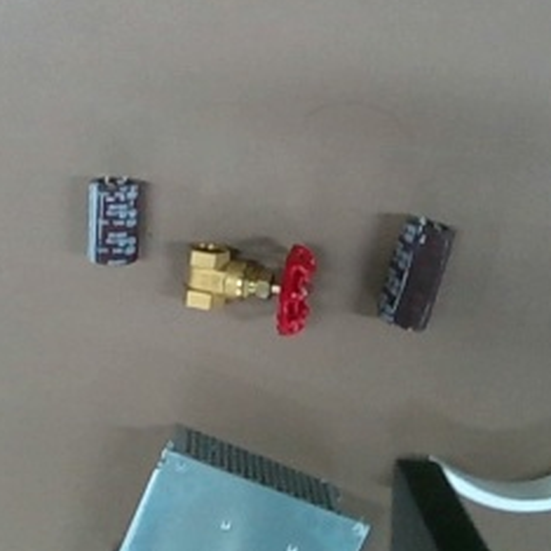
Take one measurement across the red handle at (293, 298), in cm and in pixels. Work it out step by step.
Physical span ~ 4.8 cm
Endpoints: (288, 333), (302, 247)
Span in pixels = sqrt((302 - 288)**2 + (333 - 247)**2) = 87 px
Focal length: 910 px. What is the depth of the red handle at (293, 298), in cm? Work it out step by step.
Distance from the camera = focal length * physical span / span in pixels = 910 * 4.8 / 87 = 50.2 cm
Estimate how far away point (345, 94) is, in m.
0.53
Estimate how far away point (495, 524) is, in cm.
56.7
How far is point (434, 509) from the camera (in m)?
0.13
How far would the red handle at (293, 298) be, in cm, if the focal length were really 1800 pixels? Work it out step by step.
Distance from the camera = focal length * physical span / span in pixels = 1800 * 4.8 / 87 = 99.3 cm
